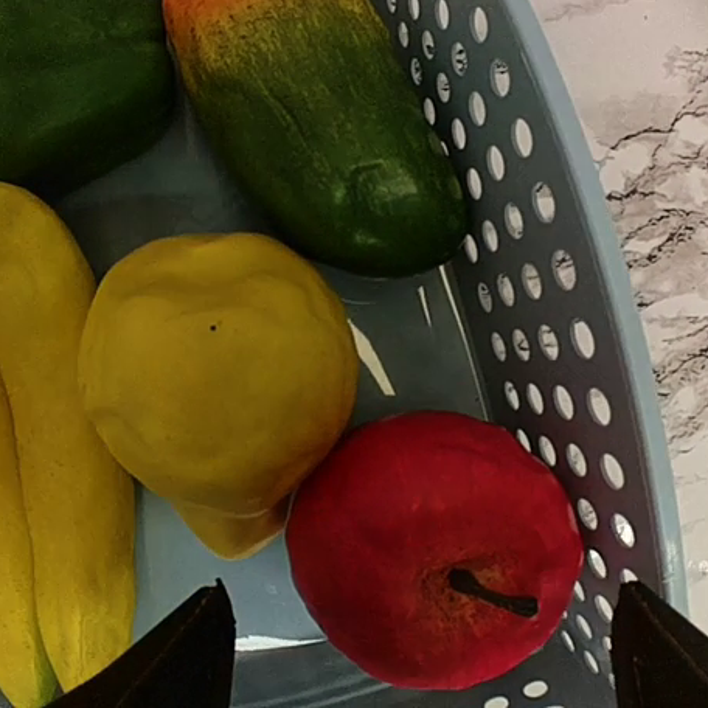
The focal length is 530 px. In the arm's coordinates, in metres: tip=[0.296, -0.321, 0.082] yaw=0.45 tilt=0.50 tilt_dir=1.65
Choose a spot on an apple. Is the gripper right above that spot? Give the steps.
Apple: pixel (435, 545)
Going straight down, the gripper lands at: (413, 599)
Offset right in the picture ≈ 0.005 m
Offset up in the picture ≈ 0.012 m
Picture right, in the arm's axes = (cos(yaw), sin(yaw)) = (cos(0.45), sin(0.45)) = (0.900, 0.435)
Picture up, in the arm's axes = (-sin(yaw), cos(yaw)) = (-0.435, 0.900)
Move = offset right · picture right + offset up · picture up = 0.005 · (0.900, 0.435) + 0.012 · (-0.435, 0.900) = (-0.001, 0.013) m
Target = tip + move = (0.296, -0.321) + (-0.001, 0.013) = (0.295, -0.308) m
Length of the move = √((-0.001)² + 0.013²) = 0.013 m
Lined up (within 0.02 m)? 0.013 < 0.02, so yes
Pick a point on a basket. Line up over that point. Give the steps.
Basket: pixel (522, 336)
Going straight down, the gripper lands at: (413, 599)
Offset right in the picture ≈ 0.034 m
Offset up in the picture ≈ 0.057 m
Picture right, in the arm's axes = (cos(yaw), sin(yaw)) = (cos(0.45), sin(0.45)) = (0.900, 0.435)
Picture up, in the arm's axes = (-sin(yaw), cos(yaw)) = (-0.435, 0.900)
Move = offset right · picture right + offset up · picture up = 0.034 · (0.900, 0.435) + 0.057 · (-0.435, 0.900) = (0.006, 0.066) m
Target = tip + move = (0.296, -0.321) + (0.006, 0.066) = (0.302, -0.255) m
Length of the move = √(0.006² + 0.066²) = 0.066 m
Lined up before moving (within 0.02 m)? 0.066 ≥ 0.02, so no
